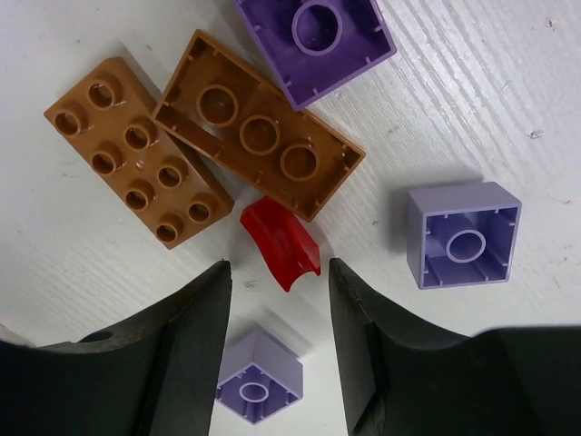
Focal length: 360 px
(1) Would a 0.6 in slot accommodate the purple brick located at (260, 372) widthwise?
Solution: no
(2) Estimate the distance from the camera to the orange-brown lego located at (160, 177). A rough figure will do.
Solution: 5 in
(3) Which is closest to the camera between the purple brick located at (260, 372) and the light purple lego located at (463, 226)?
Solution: the light purple lego
